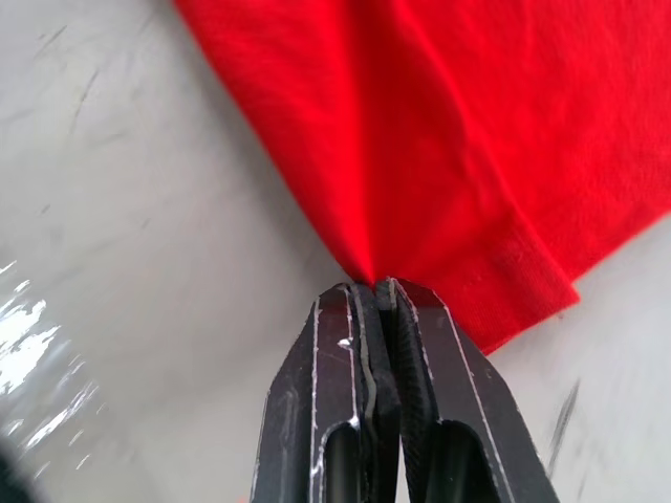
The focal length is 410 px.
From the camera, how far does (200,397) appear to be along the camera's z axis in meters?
0.10

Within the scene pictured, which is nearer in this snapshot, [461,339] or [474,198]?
[461,339]

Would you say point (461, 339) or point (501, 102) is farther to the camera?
point (501, 102)

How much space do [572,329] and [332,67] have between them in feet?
0.30

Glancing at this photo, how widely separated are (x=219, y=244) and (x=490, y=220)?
0.217ft

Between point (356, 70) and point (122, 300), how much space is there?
3.11 inches

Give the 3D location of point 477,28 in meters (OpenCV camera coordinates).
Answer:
(0.036, -0.055, 0.101)

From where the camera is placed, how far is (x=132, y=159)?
0.336 feet

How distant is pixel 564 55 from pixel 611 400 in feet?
0.31

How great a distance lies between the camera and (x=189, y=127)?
102 mm

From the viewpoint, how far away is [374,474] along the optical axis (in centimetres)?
6.2

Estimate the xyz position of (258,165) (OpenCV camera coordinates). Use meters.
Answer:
(-0.019, -0.021, 0.100)

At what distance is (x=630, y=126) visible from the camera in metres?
0.11

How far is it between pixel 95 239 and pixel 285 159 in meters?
0.05

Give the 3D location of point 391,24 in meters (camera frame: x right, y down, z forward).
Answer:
(0.013, -0.053, 0.095)

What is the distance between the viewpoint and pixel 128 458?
0.10 metres

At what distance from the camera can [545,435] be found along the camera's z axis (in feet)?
0.35

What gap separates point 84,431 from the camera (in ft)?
0.31

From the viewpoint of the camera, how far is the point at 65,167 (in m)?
0.10

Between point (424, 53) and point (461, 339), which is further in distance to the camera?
point (424, 53)

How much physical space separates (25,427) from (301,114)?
0.10 metres
